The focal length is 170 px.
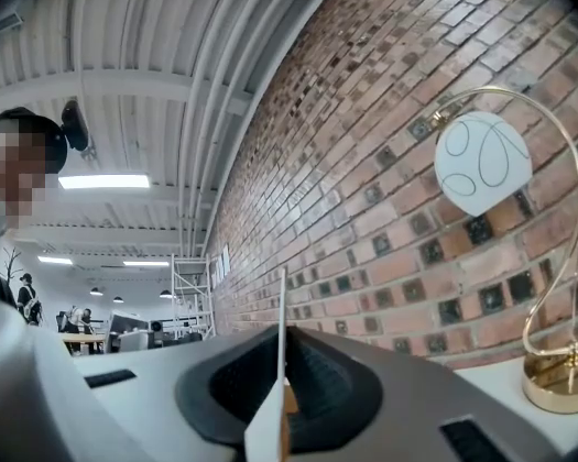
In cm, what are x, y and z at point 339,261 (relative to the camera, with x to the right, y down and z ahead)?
(14.5, 8.6, 46.1)

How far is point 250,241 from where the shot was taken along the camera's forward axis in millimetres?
1054

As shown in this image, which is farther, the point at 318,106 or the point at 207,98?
the point at 207,98

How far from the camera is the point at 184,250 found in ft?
11.449

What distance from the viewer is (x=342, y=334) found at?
42.1 centimetres

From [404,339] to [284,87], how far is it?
4.006 feet

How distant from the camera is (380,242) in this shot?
1.192 feet

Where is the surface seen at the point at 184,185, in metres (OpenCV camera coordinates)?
(-1.348, -0.601, 1.903)

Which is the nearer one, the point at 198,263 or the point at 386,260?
the point at 386,260

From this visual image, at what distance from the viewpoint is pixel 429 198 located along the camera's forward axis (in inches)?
10.75

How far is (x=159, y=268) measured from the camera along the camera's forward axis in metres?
3.605

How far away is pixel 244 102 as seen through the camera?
1.333 m

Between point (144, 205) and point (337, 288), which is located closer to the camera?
point (337, 288)

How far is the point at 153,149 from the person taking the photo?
164.7cm

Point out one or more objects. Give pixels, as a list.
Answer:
- card stand (281,344)

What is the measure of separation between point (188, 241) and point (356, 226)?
355.3 cm

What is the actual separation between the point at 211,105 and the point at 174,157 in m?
1.165

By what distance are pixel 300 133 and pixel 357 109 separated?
11.41 inches
